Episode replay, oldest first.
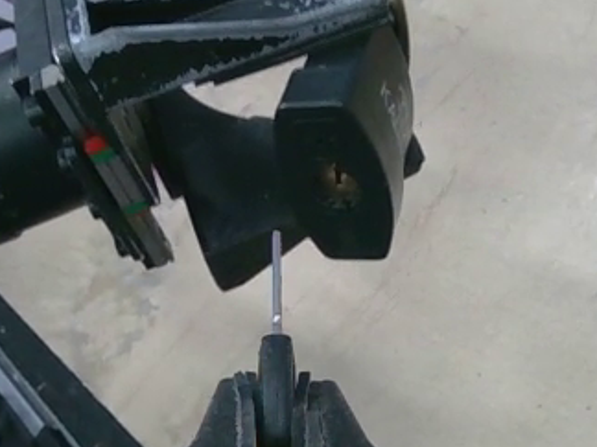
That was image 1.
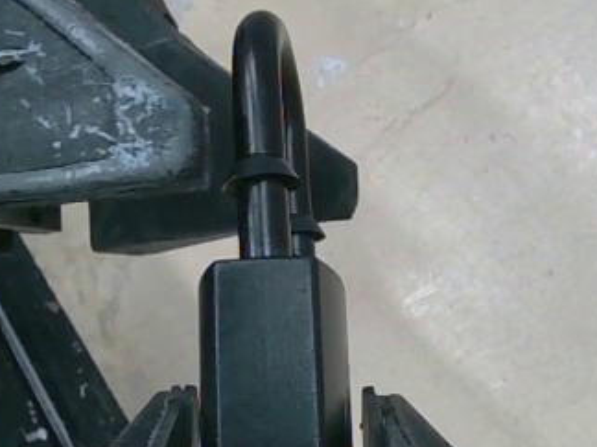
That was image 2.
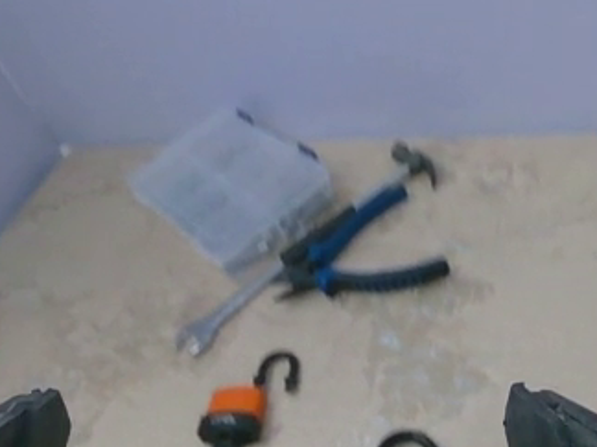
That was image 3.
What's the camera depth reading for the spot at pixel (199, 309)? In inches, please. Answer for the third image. ~28.3 inches
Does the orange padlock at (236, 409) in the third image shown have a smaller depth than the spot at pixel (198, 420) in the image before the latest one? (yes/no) no
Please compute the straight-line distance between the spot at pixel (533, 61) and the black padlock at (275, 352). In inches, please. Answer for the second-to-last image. ~11.3 inches
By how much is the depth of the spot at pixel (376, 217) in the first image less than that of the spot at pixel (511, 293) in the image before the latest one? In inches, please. 4.5 inches
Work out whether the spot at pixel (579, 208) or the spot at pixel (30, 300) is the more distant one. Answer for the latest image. the spot at pixel (30, 300)
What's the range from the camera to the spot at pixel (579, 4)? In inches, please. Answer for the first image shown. ~16.0 inches
